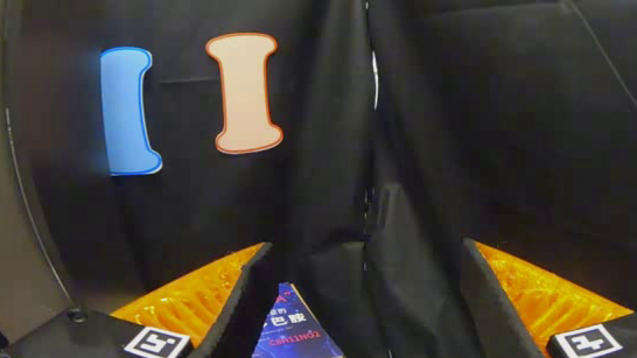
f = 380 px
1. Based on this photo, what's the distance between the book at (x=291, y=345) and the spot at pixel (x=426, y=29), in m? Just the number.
0.740
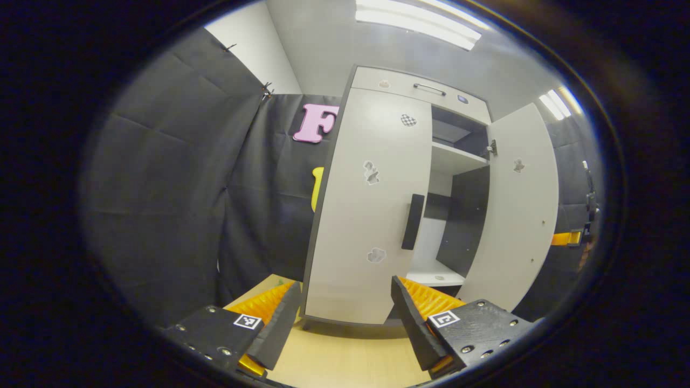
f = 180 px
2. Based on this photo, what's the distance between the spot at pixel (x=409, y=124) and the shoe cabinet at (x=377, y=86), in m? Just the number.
0.204
